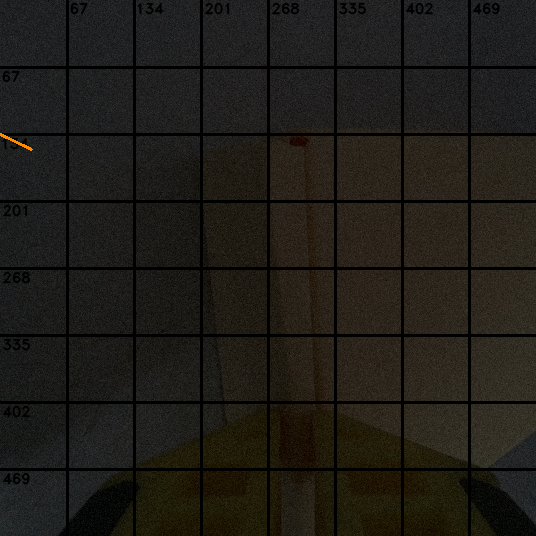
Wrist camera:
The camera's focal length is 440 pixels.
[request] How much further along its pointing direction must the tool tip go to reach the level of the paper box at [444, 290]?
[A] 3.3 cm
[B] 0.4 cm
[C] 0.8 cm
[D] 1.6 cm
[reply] [A]
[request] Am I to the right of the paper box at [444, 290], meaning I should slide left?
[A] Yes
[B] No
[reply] [B]
